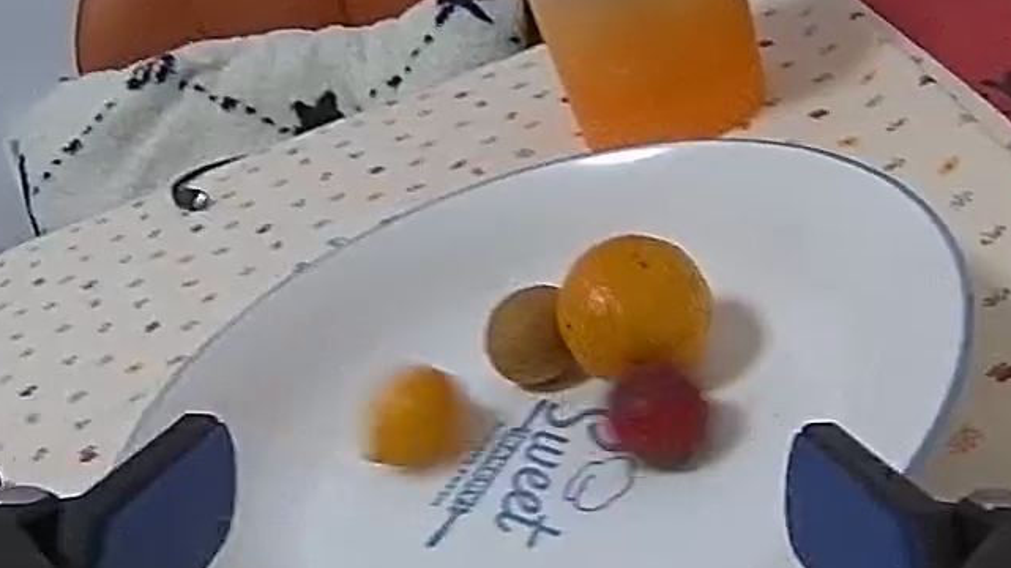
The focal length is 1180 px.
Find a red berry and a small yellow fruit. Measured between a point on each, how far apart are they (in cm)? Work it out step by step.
Red berry: at (656, 414), depth ≈ 25.6 cm
Small yellow fruit: at (417, 417), depth ≈ 28.8 cm
Offset across the image ≈ 5.6 cm
Depth offset = 28.8 − 25.6 = 3.2 cm
Total distance = √(offset across the image² + depth offset²) = √(5.6² + 3.2²) = 6.4 cm
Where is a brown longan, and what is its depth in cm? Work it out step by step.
Location: (527, 338)
Opposite edges: (511, 294), (545, 392)
Size in the image = √((545 − 511)² + (392 − 294)²) = 104 px
Actual size ≈ 2.7 cm
Depth = focal length × actual size / size in the image = 1180 × 2.7 / 104 = 30.6 cm
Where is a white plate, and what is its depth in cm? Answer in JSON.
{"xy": [835, 248], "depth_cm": 28.2}
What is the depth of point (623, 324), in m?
0.28
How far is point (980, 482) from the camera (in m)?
0.23
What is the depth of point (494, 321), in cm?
30.9
